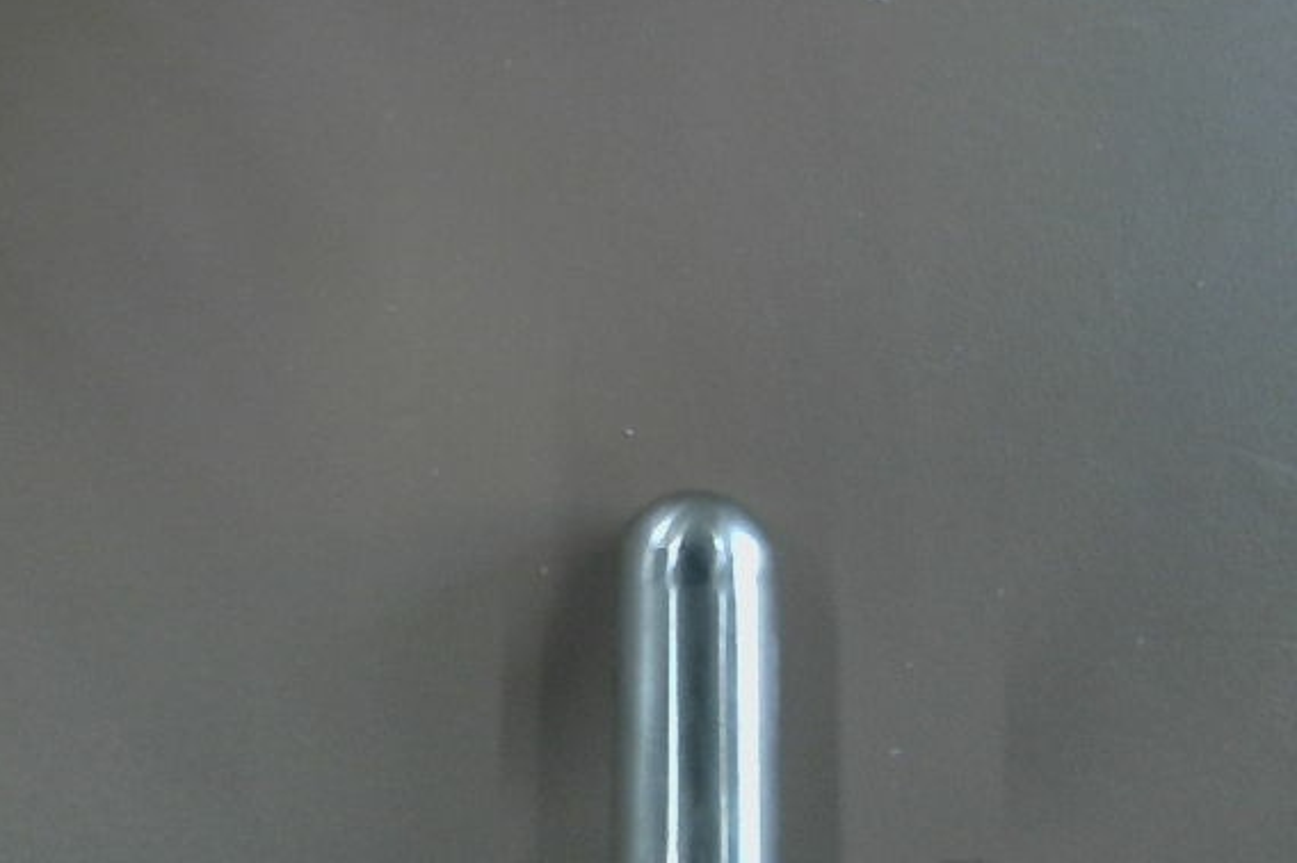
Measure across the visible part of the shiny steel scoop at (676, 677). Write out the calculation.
True size ≈ 2.3 cm
Edges: (622, 677), (775, 679)
Apparent size = √((775 - 622)² + (679 - 677)²) = 153 px
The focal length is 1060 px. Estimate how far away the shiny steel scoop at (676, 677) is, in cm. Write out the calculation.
Depth = focal length · true size / apparent size = 1060 · 2.3 / 153 = 15.9 cm
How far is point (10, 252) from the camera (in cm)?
18.7
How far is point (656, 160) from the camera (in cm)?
18.1
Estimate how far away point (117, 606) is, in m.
0.179
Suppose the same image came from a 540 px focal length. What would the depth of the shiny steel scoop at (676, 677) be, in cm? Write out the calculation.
Depth = focal length · true size / apparent size = 540 · 2.3 / 153 = 8.1 cm
